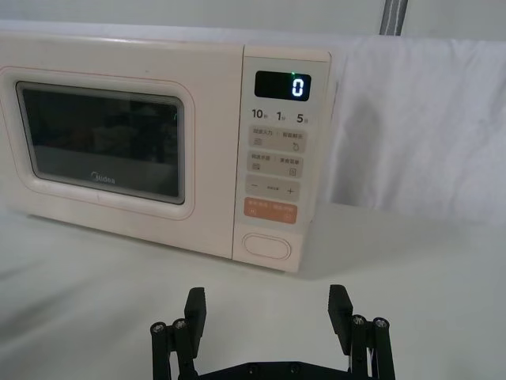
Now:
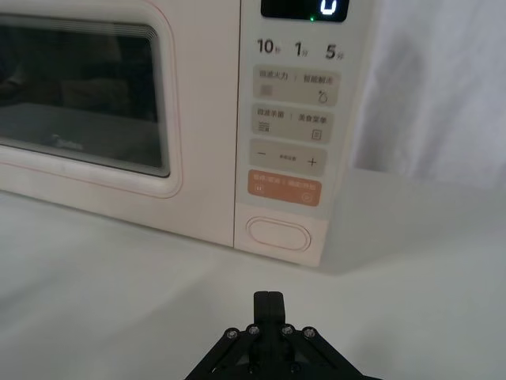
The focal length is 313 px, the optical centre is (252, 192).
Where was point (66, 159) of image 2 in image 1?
[101, 191]
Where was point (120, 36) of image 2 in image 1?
[153, 102]
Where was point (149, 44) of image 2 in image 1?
[176, 110]
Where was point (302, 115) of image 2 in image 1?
[282, 159]
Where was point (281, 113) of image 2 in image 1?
[267, 157]
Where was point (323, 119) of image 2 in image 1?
[297, 162]
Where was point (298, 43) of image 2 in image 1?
[279, 112]
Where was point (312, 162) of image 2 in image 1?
[290, 191]
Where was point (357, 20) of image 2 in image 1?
[315, 100]
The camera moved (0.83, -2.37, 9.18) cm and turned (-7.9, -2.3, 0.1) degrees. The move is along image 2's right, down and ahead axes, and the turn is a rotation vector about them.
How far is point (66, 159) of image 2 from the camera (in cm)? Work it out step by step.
Same point in image 1: (101, 191)
Lens distortion: small
Without the rotation = (101, 191) rotated by (7.9, 2.3, -0.1) degrees = (115, 148)
Disparity in x = 115 − 66 = 49 px
Pixels from centre = 115 − 252 = -137 px
Depth = (focal length × move right − pixels from centre × move ahead) ÷ disparity = (313 × 0.83 − (-137) × 9.18) ÷ 49 = (259.79 − (-1257.66)) ÷ 49 = 1517.45 ÷ 49 = 31.0 cm
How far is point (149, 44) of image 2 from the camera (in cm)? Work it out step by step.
Same point in image 1: (176, 110)
Lens distortion: small
Without the rotation = (176, 110) rotated by (7.9, 2.3, -0.1) degrees = (186, 63)
Disparity in x = 186 − 149 = 37 px
Pixels from centre = 186 − 252 = -66 px
Depth = (focal length × move right − pixels from centre × move ahead) ÷ disparity = (313 × 0.83 − (-66) × 9.18) ÷ 37 = (259.79 − (-605.88)) ÷ 37 = 865.67 ÷ 37 = 23.4 cm
